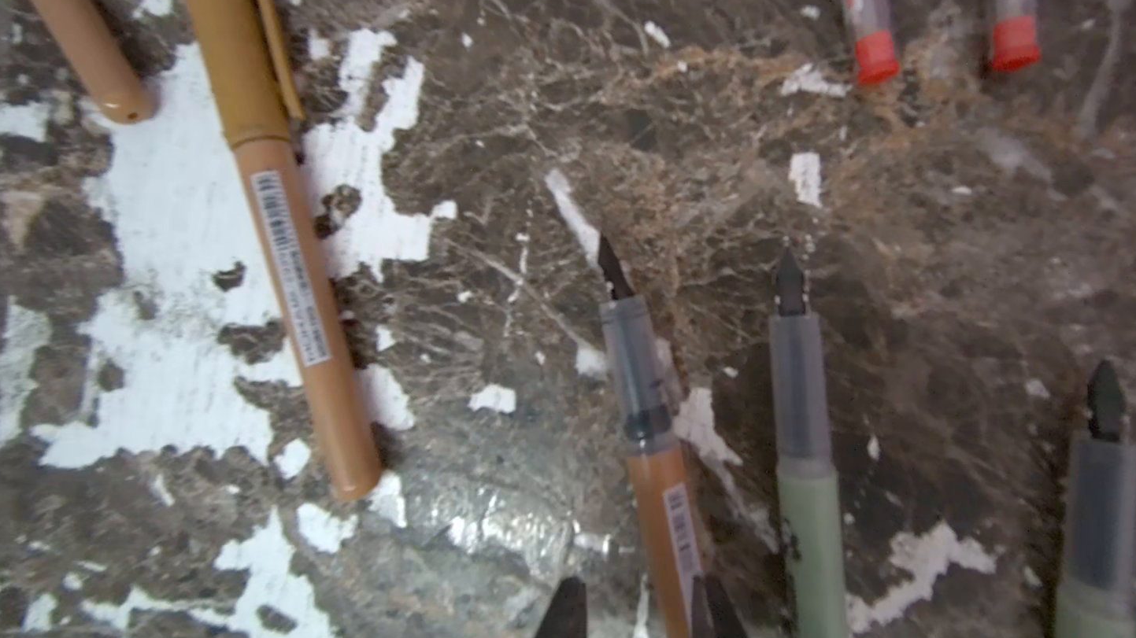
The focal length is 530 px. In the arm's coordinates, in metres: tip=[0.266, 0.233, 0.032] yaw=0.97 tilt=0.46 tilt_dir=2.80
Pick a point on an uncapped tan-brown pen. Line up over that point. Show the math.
Uncapped tan-brown pen: at (661, 510)
Going straight down, the gripper lands at: (646, 521)
Gap right in the picture ~ 0.003 m
Gap up in the picture ~ 0.002 m
Picture right, in the arm's axes = (cos(yaw), sin(yaw)) = (cos(0.97), sin(0.97)) = (0.565, 0.825)
Picture up, in the arm's axes = (-sin(yaw), cos(yaw)) = (-0.825, 0.565)
Move = gap right * picture right + gap up * picture up = 0.003 * (0.565, 0.825) + 0.002 * (-0.825, 0.565) = (0.000, 0.004) m
Goal = tip + move = (0.266, 0.233) + (0.000, 0.004) = (0.266, 0.237) m
Length of the move = sqrt(0.000**2 + 0.004**2) = 0.004 m
Already lined up (within 0.02 m)? 0.004 < 0.02, so yes
